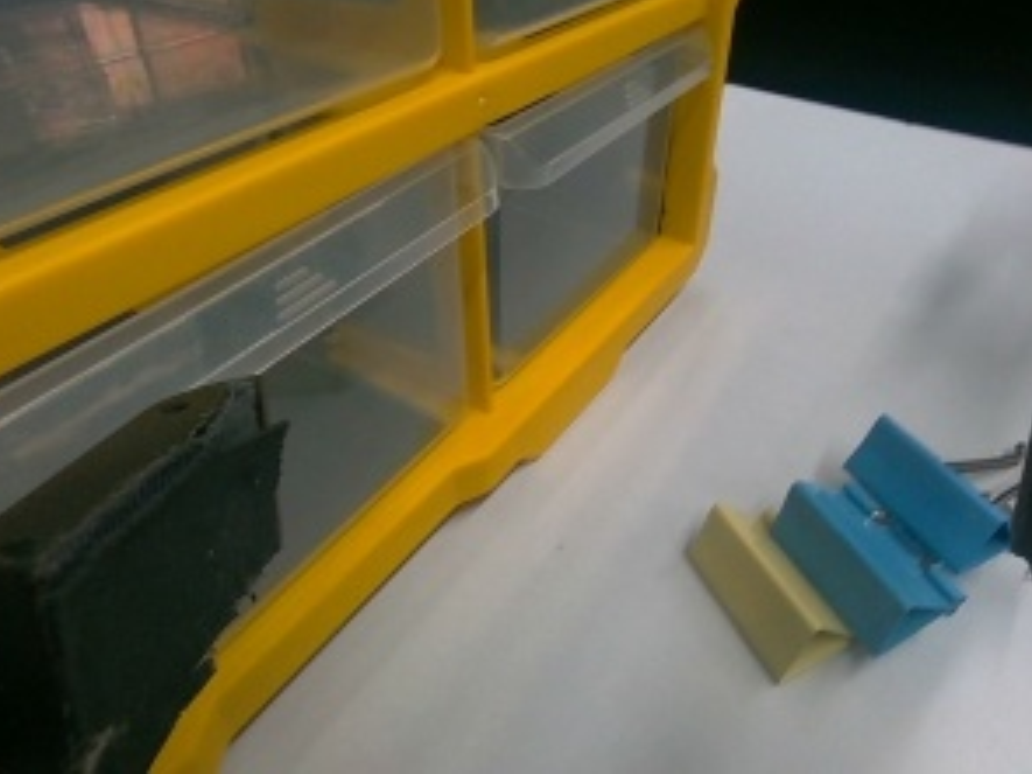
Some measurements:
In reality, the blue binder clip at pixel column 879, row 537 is 2 inches wide.
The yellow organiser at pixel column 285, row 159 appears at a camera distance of 5 inches.
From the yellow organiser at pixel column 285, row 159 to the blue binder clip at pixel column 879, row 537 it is 6 inches.
